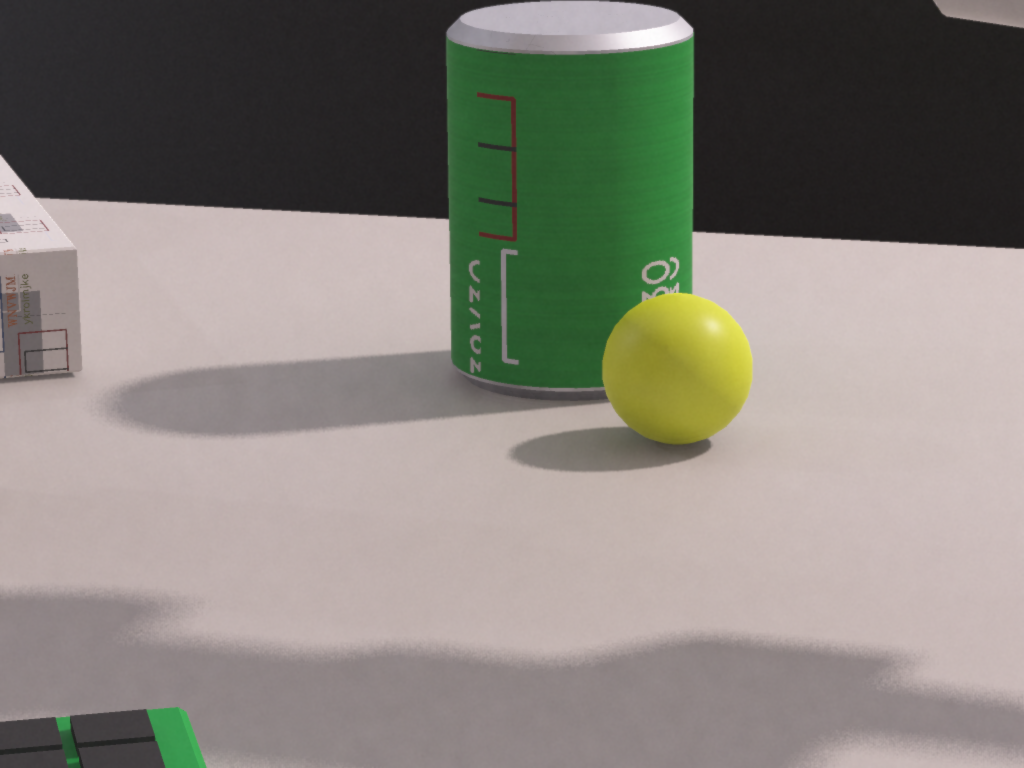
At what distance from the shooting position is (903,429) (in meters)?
0.960

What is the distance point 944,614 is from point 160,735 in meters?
0.210

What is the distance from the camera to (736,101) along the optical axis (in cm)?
153.2

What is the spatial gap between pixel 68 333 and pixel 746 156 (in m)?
0.578

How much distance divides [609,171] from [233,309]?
185mm

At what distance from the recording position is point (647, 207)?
38.63 inches

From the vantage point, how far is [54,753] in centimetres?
67.5

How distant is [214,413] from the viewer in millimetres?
984

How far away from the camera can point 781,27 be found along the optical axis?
4.979ft

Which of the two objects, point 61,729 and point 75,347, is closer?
point 61,729

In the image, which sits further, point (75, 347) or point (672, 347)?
point (75, 347)

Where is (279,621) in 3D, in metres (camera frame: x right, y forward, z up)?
(-0.056, 0.804, -0.057)

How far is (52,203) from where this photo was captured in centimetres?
127.4

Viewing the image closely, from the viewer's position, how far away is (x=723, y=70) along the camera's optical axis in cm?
153.0

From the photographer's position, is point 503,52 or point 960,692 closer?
point 960,692

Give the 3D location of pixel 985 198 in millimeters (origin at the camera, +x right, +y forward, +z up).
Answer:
(215, 1512, 84)

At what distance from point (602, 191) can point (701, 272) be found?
0.604ft

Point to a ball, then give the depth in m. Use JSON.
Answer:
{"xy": [677, 368], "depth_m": 0.923}
